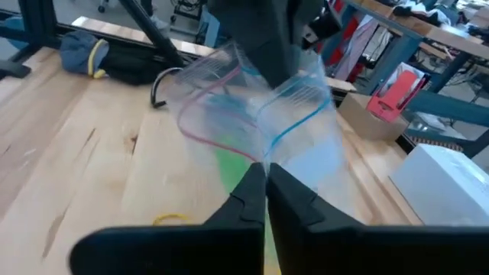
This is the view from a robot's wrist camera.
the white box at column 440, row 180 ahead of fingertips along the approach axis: 22cm
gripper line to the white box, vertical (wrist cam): down by 13cm
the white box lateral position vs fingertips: right by 27cm
